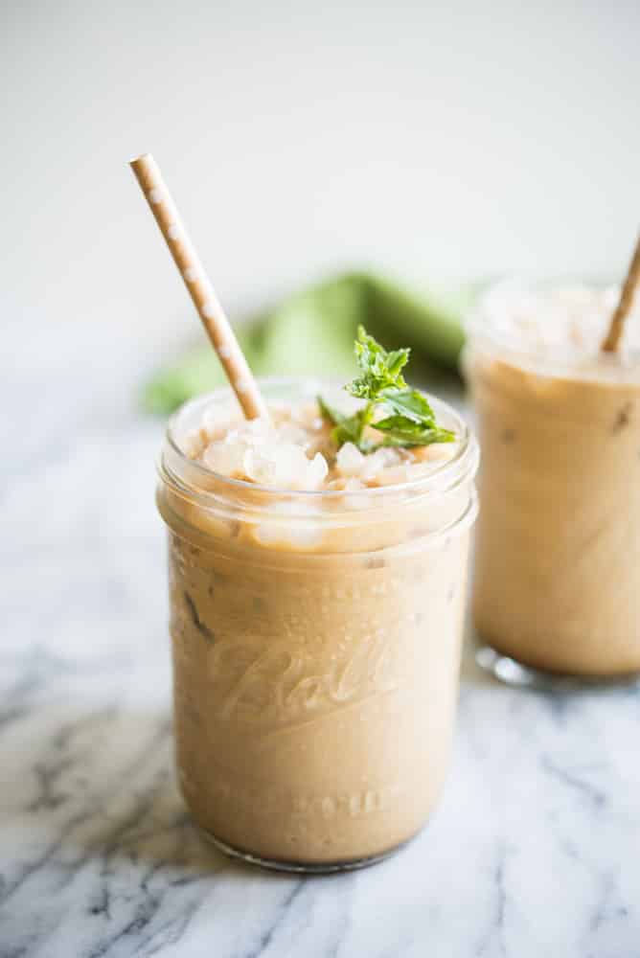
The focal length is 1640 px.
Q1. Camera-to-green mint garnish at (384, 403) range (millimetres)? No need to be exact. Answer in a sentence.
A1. It's 427 millimeters away.

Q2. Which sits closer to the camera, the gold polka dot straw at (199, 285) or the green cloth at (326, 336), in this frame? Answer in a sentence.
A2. That's the gold polka dot straw.

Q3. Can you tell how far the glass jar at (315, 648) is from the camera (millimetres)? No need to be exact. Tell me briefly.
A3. 417 millimeters.

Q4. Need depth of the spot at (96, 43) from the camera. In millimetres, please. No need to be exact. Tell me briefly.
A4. Looks like 676 millimeters.

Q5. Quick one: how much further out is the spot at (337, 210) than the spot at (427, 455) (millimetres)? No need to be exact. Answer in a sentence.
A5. Depth difference is 310 millimeters.

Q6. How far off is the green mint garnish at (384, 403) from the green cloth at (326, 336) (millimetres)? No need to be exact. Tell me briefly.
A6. Just about 316 millimeters.

